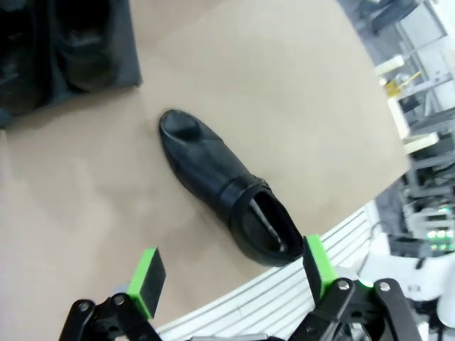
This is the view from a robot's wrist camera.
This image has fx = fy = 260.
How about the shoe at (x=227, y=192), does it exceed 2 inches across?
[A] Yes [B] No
A
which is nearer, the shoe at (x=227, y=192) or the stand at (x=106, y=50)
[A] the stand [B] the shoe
A
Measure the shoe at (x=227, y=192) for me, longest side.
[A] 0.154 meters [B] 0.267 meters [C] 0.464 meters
B
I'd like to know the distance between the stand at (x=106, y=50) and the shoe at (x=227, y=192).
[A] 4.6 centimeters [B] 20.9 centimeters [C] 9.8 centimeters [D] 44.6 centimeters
B
